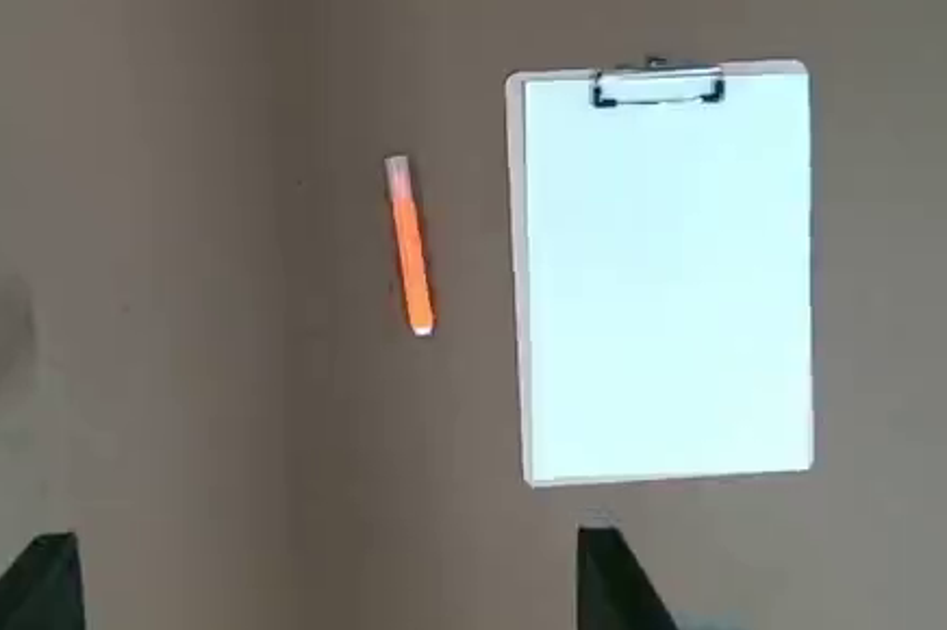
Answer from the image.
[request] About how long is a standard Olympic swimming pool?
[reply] An Olympic swimming pool is 50 metres long.
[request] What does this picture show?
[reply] A clipboard holding blank white paper and an orange marker lie on a plain brownish-grey surface, with two dark gripper fingers at the bottom edge.
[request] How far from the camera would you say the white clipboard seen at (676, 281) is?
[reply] 24.7 inches
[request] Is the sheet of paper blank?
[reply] Yes, it's blank.
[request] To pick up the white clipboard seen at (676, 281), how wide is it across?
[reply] 8.8 inches
